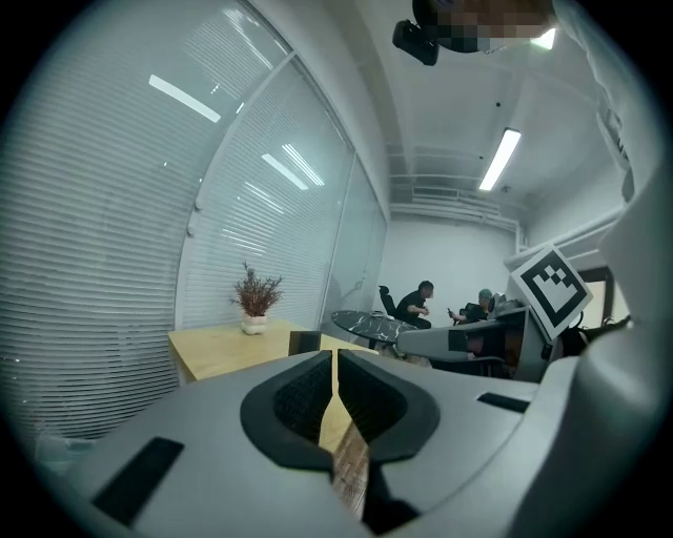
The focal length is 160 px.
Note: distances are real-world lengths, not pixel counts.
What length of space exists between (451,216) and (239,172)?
3678 mm

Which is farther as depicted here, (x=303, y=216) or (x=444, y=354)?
(x=303, y=216)

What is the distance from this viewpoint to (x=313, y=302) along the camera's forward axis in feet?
4.189

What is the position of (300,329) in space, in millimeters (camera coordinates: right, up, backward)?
(-190, -316, -794)

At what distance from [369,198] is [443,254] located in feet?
6.898

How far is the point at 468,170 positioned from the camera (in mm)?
2241

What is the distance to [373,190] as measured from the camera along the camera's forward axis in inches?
86.43

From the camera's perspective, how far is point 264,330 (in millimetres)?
627

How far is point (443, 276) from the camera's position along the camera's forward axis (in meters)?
2.921

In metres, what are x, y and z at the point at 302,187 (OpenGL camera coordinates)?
(-0.221, 0.537, -0.955)

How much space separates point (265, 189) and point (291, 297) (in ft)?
2.228

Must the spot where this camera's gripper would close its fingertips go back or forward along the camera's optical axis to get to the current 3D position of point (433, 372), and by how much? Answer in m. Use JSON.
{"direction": "back", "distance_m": 0.044}

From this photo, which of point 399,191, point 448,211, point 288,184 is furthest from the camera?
point 399,191

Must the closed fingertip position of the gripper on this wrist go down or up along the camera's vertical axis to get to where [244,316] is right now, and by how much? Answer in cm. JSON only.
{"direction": "down", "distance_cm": 14.2}

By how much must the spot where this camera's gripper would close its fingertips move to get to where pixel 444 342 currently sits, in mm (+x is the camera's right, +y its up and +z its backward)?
(90, -13, -11)

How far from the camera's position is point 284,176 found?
0.809 m

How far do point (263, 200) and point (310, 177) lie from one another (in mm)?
449

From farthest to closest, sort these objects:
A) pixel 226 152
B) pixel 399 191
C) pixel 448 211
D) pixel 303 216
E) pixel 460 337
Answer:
pixel 399 191, pixel 448 211, pixel 303 216, pixel 226 152, pixel 460 337

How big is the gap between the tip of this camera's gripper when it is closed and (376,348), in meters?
2.536

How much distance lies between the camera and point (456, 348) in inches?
4.38

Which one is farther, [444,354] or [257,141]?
[257,141]

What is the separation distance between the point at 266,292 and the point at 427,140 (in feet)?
10.592

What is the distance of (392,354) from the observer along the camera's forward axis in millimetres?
2130

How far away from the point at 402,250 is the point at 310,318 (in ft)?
8.933

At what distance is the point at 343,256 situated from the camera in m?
1.630

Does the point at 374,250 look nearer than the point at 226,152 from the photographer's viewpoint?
No

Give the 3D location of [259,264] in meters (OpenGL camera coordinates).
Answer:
(-0.396, 0.027, -0.767)
